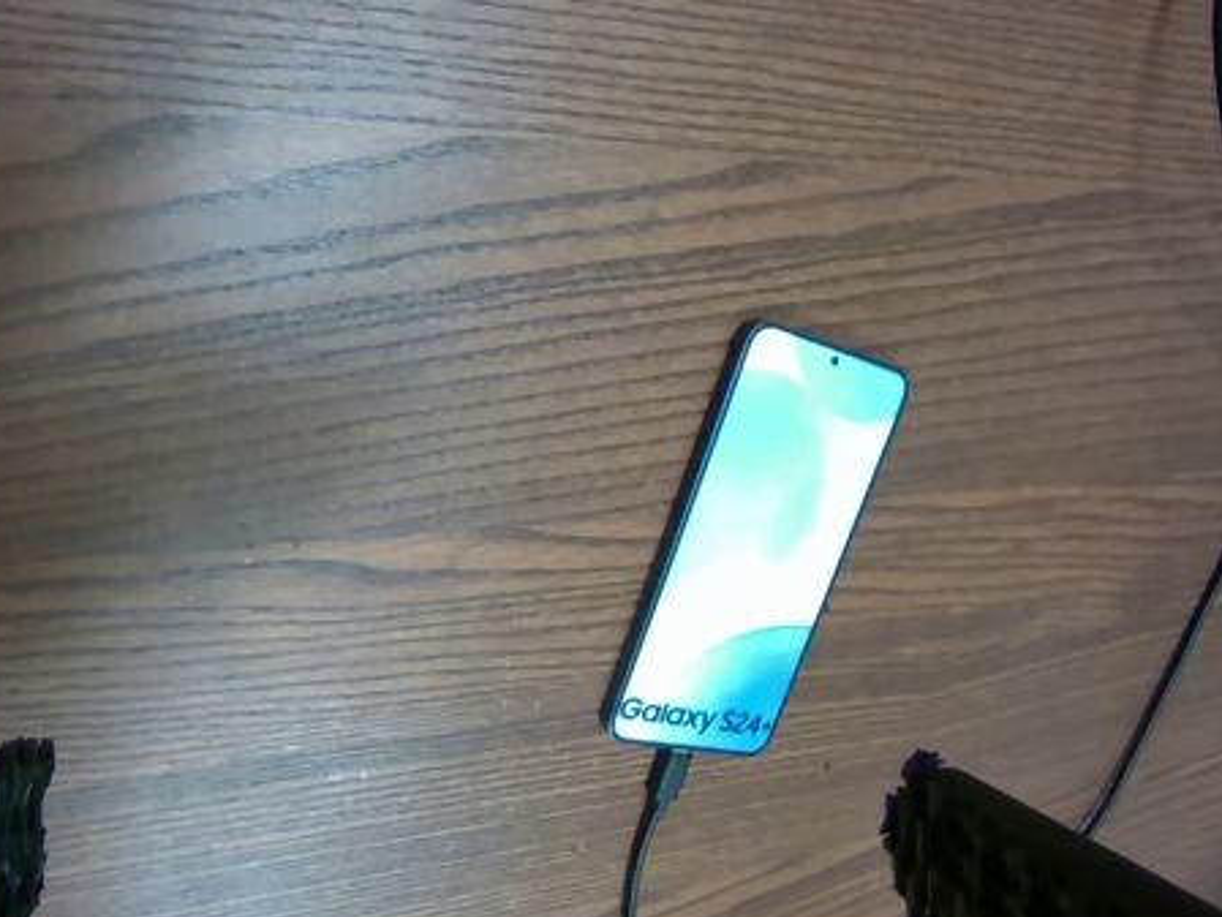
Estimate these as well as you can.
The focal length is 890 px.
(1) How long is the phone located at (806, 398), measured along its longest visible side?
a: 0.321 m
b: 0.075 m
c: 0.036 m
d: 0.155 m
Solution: d
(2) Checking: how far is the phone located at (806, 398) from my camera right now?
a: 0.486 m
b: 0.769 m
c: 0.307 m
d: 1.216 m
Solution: c
